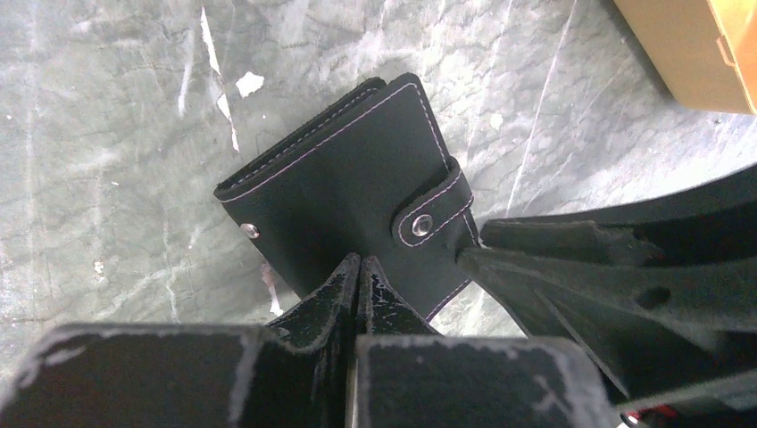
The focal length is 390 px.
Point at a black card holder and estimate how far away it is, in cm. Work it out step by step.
Pixel: (355, 187)
Edge pixels: (284, 278), (454, 159)
Span in the image = sqrt((454 - 284)^2 + (278 - 159)^2) = 208 px
True span ≈ 8.0 cm
Distance = focal length * true span / span in the image = 390 * 8.0 / 208 = 15.0 cm
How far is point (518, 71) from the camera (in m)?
0.18
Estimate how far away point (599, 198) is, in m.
0.25
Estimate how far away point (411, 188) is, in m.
0.15
